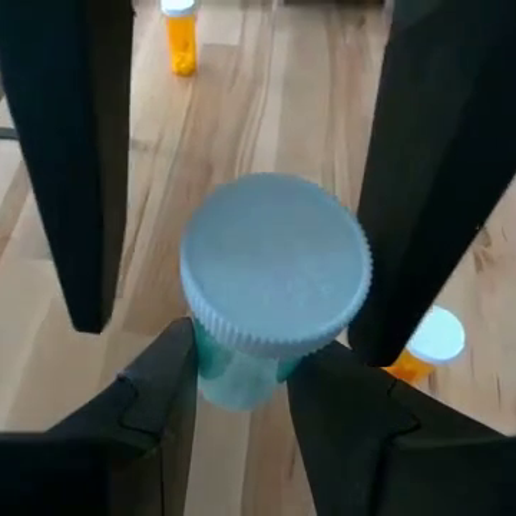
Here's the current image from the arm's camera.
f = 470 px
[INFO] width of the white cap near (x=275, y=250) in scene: 2.8 centimetres
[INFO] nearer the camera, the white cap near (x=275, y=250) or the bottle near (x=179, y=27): The white cap
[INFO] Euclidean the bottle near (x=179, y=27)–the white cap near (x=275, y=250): 35.5 centimetres
